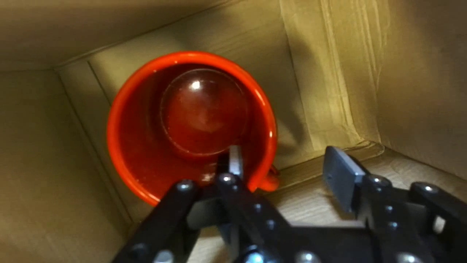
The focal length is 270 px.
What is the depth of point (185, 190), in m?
0.112
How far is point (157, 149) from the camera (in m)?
0.210
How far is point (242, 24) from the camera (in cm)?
21.8
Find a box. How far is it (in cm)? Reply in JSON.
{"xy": [354, 62], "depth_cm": 19.9}
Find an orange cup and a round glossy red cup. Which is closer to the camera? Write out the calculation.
Orange cup: at (164, 150), depth ≈ 21.9 cm
Round glossy red cup: at (151, 165), depth ≈ 18.8 cm
Comparison: 18.8 < 21.9
Closer: round glossy red cup
